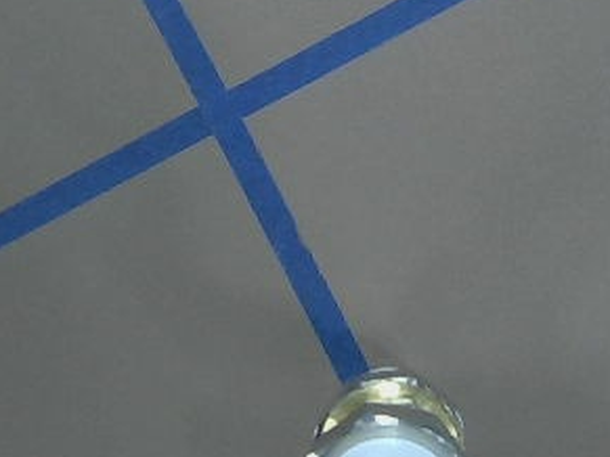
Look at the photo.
From where the picture was taken, point [139, 214] is about 304 mm away.
Measured from the camera, point [426, 296] is 297 mm away.
The range from the camera to point [571, 183] is 290 mm.
